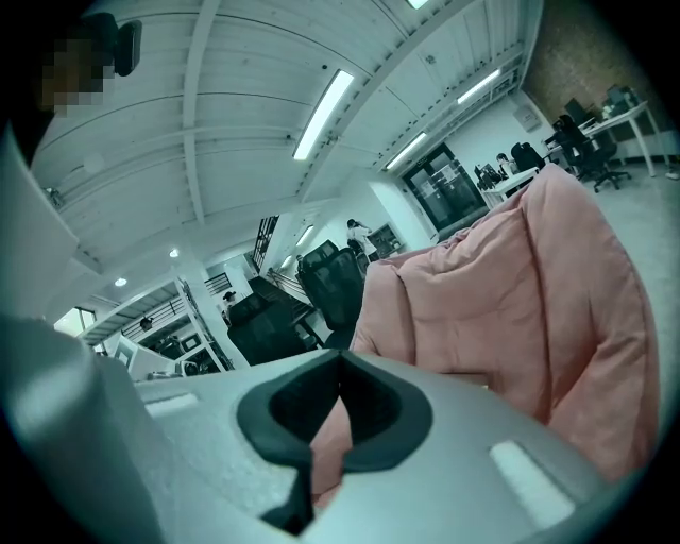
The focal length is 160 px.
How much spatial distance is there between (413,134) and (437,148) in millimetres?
1484

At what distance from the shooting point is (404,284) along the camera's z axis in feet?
1.660

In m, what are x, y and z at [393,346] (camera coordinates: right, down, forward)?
(0.160, 0.219, 0.443)

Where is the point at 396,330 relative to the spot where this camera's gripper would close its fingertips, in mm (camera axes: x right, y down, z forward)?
(178, 120, 349)

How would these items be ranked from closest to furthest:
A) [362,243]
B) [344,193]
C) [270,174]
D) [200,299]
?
[200,299] < [270,174] < [362,243] < [344,193]

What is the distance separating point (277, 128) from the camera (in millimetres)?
1689

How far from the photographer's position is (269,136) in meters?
1.788

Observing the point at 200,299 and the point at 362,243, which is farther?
the point at 362,243

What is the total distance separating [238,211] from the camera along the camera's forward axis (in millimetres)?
2791

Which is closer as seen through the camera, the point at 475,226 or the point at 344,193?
the point at 475,226

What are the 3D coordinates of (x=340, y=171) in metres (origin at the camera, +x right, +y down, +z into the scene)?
(0.012, -2.570, 3.657)

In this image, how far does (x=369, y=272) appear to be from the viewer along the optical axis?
595 mm

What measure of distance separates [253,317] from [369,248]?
108.56 inches

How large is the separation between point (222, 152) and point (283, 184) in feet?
4.983

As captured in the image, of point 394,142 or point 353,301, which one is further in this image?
point 394,142

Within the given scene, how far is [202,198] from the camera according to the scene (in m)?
1.991

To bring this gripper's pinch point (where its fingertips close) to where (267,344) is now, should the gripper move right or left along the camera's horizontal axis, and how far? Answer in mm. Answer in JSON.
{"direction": "left", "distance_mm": 595}

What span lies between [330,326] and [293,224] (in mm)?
4130

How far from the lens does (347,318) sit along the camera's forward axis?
137.7cm

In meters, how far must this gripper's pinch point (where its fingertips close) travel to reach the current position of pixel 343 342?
1.095

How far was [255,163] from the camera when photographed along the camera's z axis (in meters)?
2.106

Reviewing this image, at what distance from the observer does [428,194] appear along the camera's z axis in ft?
15.993

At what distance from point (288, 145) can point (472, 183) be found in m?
5.237

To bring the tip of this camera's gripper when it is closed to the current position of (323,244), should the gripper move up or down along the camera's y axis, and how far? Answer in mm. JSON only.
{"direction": "up", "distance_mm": 326}

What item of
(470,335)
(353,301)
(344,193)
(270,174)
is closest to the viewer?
(470,335)

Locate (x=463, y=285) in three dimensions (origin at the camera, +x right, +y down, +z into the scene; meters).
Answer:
(0.293, 0.028, 0.327)

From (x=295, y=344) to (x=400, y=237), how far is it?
11.291 feet
